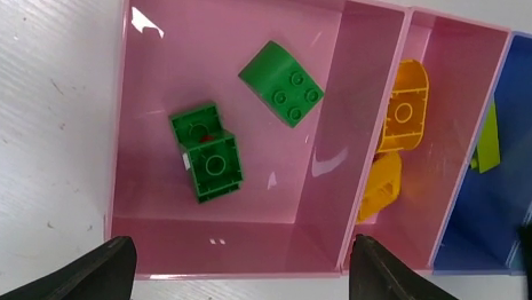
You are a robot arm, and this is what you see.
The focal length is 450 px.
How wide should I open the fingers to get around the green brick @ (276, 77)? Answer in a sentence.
I'd put it at 0.032 m.
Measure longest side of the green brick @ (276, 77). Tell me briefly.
Around 0.050 m, longest side.
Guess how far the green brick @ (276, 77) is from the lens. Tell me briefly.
Maybe 0.284 m.
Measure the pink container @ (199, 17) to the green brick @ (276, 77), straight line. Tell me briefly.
Just about 0.060 m.
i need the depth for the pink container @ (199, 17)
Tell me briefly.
Roughly 0.276 m.
